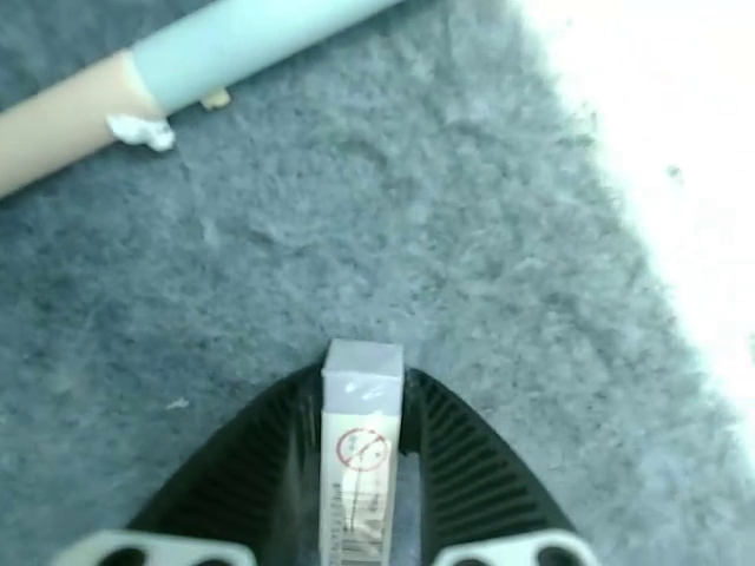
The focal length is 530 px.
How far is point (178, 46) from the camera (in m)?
0.091
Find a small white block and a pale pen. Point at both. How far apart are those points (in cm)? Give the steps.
Small white block: pixel (360, 471), depth ~ 10.9 cm
Pale pen: pixel (237, 35), depth ~ 9.0 cm
Offset across the image ~ 8.2 cm
Depth offset = 10.9 - 9.0 = 1.9 cm
Straight-line distance = sqrt(offset across the image**2 + depth offset**2) = sqrt(8.2**2 + 1.9**2) = 8.4 cm
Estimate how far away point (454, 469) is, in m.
0.094
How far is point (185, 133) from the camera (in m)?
0.103
